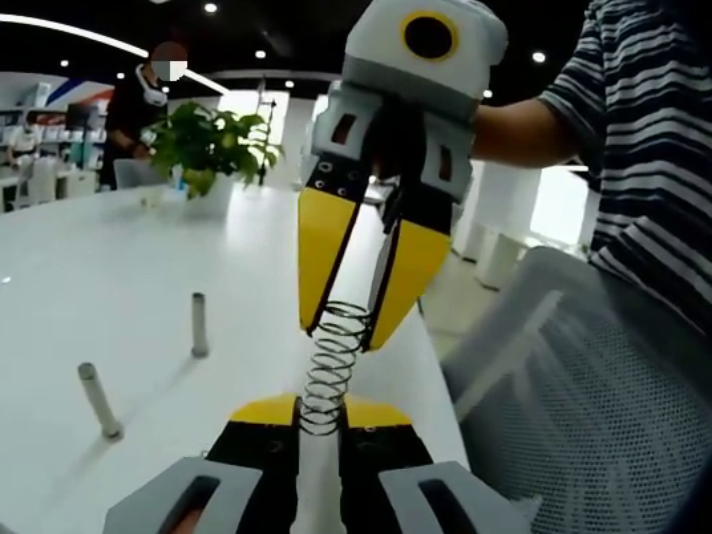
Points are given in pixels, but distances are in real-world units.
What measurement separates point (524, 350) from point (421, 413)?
4.72 inches

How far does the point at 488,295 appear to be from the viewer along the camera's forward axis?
3.17 meters

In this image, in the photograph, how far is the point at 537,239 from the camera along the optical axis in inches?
141.26

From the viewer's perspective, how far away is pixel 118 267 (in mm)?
302

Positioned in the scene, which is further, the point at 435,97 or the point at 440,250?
the point at 435,97

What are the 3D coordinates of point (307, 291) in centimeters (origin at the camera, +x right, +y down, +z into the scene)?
(-1.5, 0.8, 8.6)

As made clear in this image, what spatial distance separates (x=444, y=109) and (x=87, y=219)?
2.614ft

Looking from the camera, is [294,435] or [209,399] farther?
[209,399]

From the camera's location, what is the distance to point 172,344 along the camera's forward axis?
20.7cm

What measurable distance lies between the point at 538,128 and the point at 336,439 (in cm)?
37.3

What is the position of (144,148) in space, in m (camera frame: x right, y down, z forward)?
(-0.914, -0.532, 0.891)

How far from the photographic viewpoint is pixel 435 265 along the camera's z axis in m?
0.10

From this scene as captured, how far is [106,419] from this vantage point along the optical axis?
0.319 feet

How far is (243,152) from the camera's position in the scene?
0.65m

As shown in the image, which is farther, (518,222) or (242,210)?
(518,222)

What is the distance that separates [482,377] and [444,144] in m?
0.23

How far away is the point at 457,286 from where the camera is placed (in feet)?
10.76
